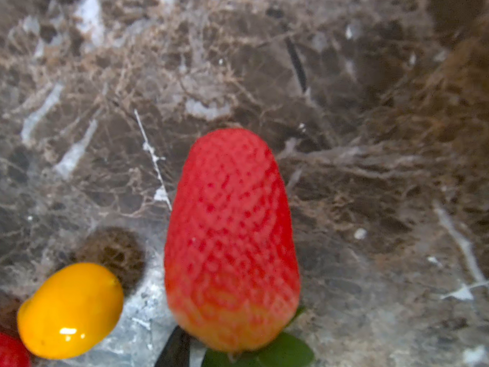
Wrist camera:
**Question:** To shift a zoomed-in viewing window from the oval yellow fruit seen at (69, 315) over to the green leaf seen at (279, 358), would the window move right or left?
**Answer:** right

**Question:** If the oval yellow fruit seen at (69, 315) were pushed toward the right edge of the photo, would it get horizontally farther from the green leaf?
**Answer:** no

